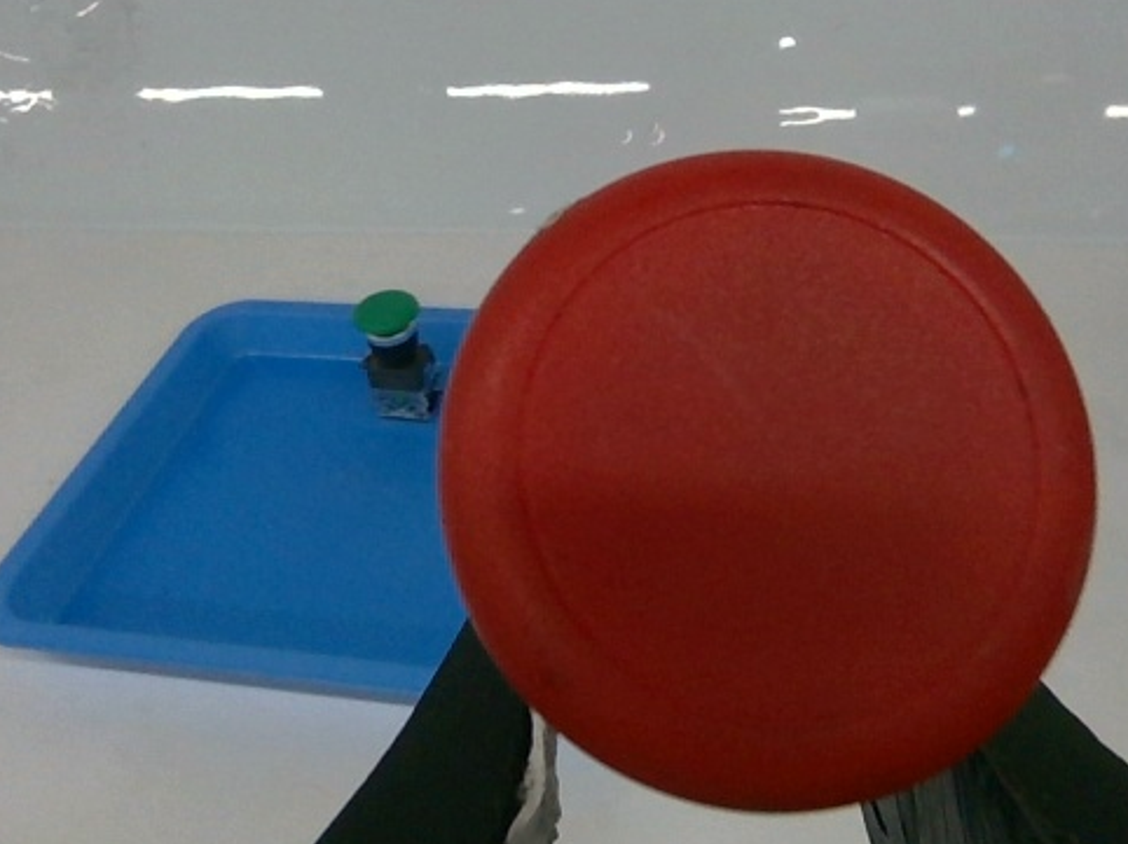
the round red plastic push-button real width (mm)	44
